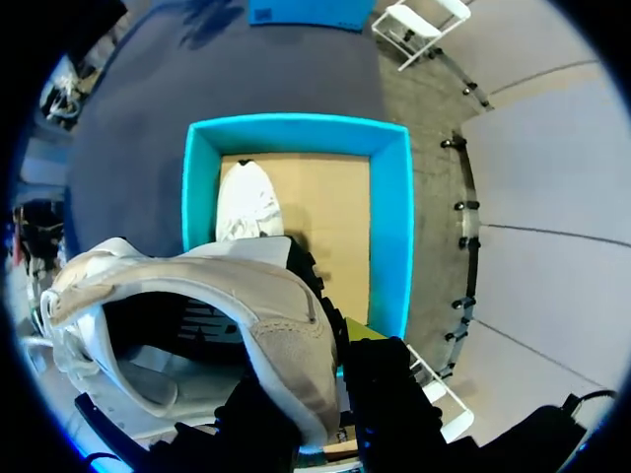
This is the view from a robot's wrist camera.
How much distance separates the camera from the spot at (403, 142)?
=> 25.8 cm
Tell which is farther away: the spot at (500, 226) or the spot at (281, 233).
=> The spot at (500, 226)
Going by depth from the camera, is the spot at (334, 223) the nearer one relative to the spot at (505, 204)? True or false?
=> True
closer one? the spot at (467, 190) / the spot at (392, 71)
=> The spot at (392, 71)
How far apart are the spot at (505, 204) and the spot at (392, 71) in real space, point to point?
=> 127.7 cm
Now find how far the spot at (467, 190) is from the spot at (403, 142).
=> 155.1 cm
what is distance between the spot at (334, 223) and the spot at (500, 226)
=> 140.1 cm
